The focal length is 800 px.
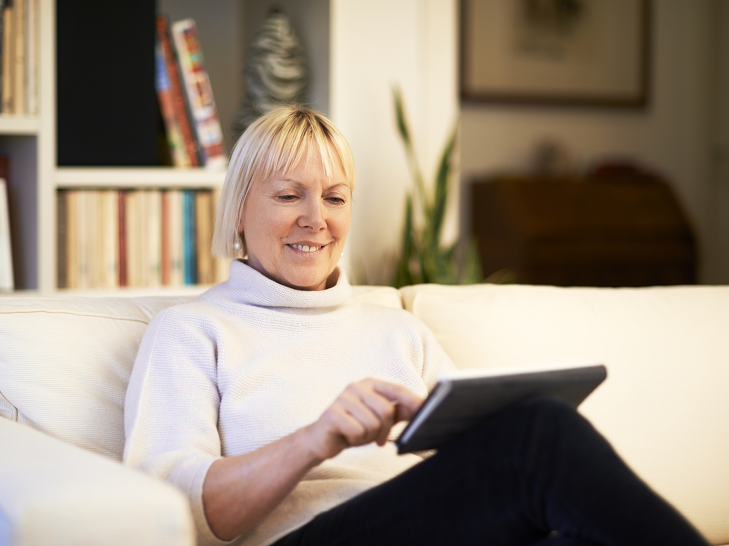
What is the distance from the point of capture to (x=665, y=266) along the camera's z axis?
433 centimetres

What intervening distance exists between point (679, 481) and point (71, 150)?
1.75m

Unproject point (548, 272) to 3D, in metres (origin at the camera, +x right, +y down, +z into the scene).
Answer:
(0.94, 0.00, 4.07)

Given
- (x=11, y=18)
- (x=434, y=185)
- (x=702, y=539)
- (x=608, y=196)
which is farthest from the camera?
(x=608, y=196)

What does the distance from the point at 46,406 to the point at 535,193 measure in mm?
3366

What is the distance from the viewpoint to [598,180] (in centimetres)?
439

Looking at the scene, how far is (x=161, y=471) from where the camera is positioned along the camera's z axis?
102cm

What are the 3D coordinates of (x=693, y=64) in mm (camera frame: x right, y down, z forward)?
(2076, -1318, 5058)

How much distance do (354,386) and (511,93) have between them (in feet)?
12.9

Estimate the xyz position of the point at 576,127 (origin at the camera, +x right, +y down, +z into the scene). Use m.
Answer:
(1.28, -0.88, 4.83)

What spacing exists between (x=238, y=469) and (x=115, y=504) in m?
0.26

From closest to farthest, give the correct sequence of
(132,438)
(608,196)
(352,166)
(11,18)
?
(132,438), (352,166), (11,18), (608,196)

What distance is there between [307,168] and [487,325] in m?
0.47

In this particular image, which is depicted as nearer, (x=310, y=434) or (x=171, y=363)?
(x=310, y=434)

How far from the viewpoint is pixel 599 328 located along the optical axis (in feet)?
5.09

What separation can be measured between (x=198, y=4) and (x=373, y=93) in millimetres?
693

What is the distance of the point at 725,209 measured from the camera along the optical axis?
201 inches

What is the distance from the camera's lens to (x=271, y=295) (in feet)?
4.19

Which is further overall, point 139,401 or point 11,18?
point 11,18

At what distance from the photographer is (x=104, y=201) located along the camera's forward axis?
2270mm

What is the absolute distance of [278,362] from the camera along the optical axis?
1224 mm

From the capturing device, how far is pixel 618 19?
480 cm

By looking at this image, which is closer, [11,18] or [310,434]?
[310,434]
